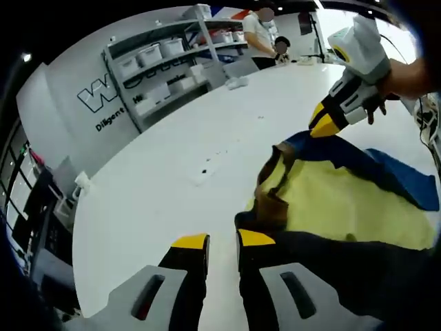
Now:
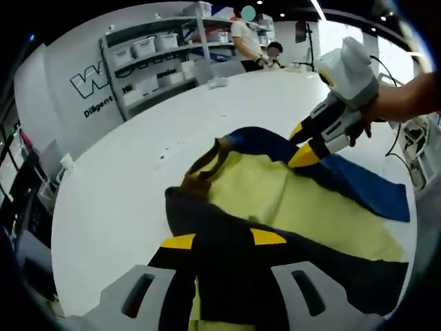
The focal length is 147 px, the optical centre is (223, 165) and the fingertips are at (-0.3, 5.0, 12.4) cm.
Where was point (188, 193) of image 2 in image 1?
[268, 219]
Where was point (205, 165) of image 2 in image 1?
[267, 179]
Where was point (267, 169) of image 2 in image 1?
[334, 177]
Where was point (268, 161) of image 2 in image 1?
[332, 168]
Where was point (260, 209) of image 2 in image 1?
[351, 224]
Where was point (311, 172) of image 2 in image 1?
[370, 174]
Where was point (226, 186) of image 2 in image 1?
[297, 201]
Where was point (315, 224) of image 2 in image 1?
[388, 228]
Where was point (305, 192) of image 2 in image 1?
[372, 196]
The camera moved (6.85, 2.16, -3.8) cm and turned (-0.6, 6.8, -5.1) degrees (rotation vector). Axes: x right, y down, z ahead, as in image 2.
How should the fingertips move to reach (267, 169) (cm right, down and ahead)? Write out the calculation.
In image 1: (334, 177)
Lens distortion: too large to triangulate
Estimated depth ≈ 23.1 cm
Right of the camera ≈ 7.1 cm
Down from the camera ≈ 0.8 cm
Offset = (right, down, depth) - fingertips = (7.1, 0.8, 23.1) - (-0.3, 5.0, 12.4) = (7.4, -4.2, 10.7) cm
Between the fingers? no
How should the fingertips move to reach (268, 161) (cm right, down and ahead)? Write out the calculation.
In image 1: (332, 168)
Lens distortion: too large to triangulate
Estimated depth ≈ 24.1 cm
Right of the camera ≈ 7.7 cm
Down from the camera ≈ -0.6 cm
Offset = (right, down, depth) - fingertips = (7.7, -0.6, 24.1) - (-0.3, 5.0, 12.4) = (8.0, -5.6, 11.7) cm
Between the fingers? no
